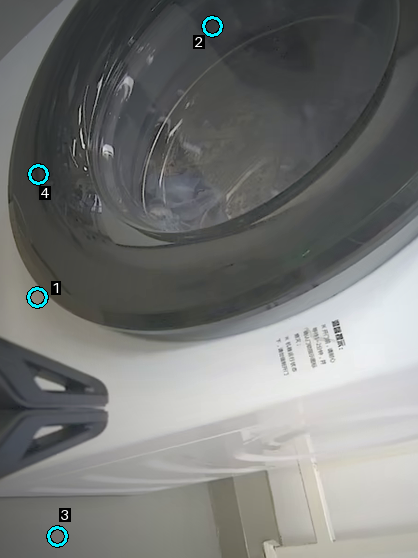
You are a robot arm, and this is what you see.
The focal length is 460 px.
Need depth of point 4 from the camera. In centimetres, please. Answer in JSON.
{"answer_cm": 47.7}
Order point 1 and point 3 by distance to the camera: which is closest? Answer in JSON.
{"answer": "point 1"}
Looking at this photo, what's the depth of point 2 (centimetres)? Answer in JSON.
{"answer_cm": 54.9}
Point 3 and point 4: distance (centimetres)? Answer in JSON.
{"answer_cm": 49.6}
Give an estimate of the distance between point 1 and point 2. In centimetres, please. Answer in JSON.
{"answer_cm": 34.1}
